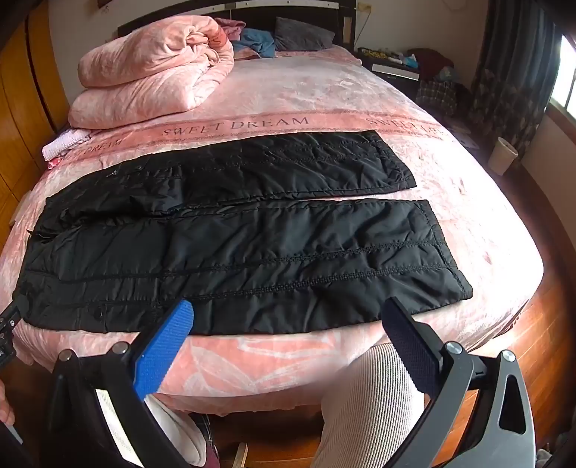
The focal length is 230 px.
Along the viewing direction, how far away is the spot at pixel (439, 323) (mm)? Answer in JSON. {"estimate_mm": 240}
Estimate the distance between the camera and the spot at pixel (150, 349). Give it in mm. Answer in JSON. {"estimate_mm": 65}
Find the depth of the spot at pixel (453, 308). Give it in mm. Answer in JSON. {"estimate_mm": 249}
i need the depth for the spot at pixel (265, 283)
Give it in mm. Answer in JSON. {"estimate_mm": 277}
I want to know how far the spot at pixel (150, 349) is from the spot at pixel (398, 366). Give it in mm. Answer in JSON. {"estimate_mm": 229}
Depth of the spot at pixel (194, 222) from the viewer (mm)? Answer in JSON. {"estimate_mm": 330}
How far back from the lens is the spot at pixel (300, 61) (mm)? Answer in JSON. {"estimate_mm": 1032}
does the camera sit more than 400 millimeters from the spot at pixel (398, 366)
Answer in JSON. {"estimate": false}
